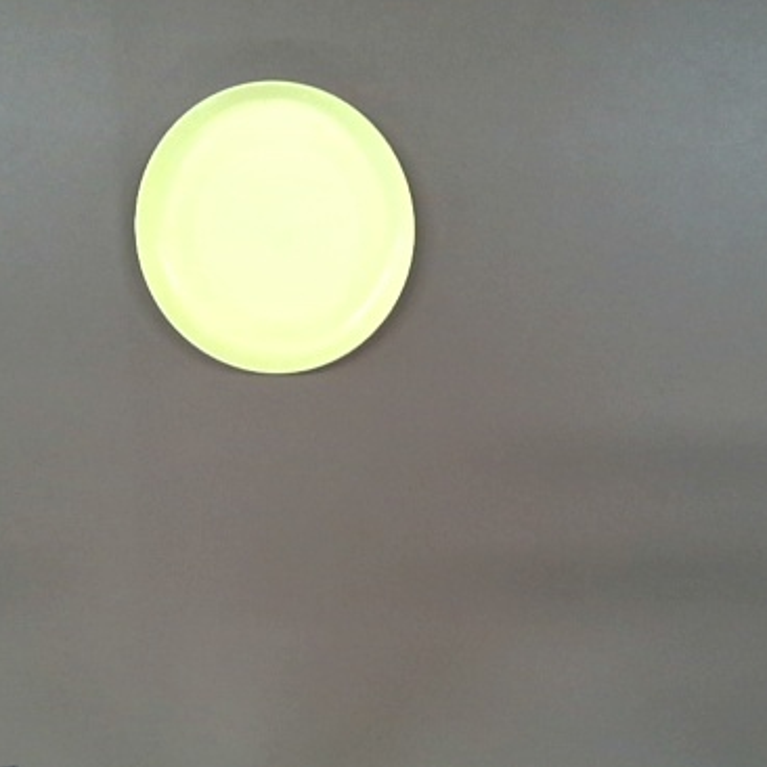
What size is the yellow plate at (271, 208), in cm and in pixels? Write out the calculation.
True size ≈ 18.5 cm
Edges: (274, 82), (274, 371)
Size in the image = 371 - 82 = 289 px
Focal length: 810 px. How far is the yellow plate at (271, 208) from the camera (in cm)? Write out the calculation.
Distance = focal length * true size / size in the image = 810 * 18.5 / 289 = 51.9 cm
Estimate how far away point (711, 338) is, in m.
0.568
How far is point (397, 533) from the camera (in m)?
0.616
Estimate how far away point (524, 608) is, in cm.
63.4
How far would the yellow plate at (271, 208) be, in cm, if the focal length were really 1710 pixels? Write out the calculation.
Distance = focal length * true size / size in the image = 1710 * 18.5 / 289 = 109.5 cm
